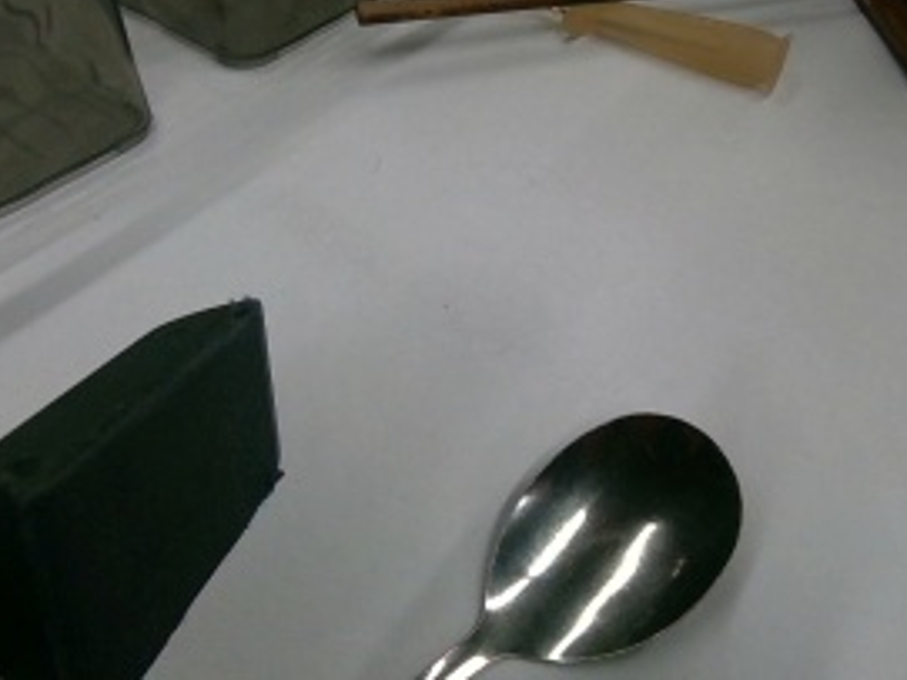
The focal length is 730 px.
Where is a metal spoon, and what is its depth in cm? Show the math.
Location: (607, 534)
Endpoints: (509, 503), (644, 638)
Size in pixels = sqrt((644 - 509)**2 + (638 - 503)**2) = 191 px
True size ~ 3.4 cm
Distance = focal length * true size / size in pixels = 730 * 3.4 / 191 = 13.0 cm
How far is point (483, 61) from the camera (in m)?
0.24
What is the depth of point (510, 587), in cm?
13.1
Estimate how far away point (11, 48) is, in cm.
15.5
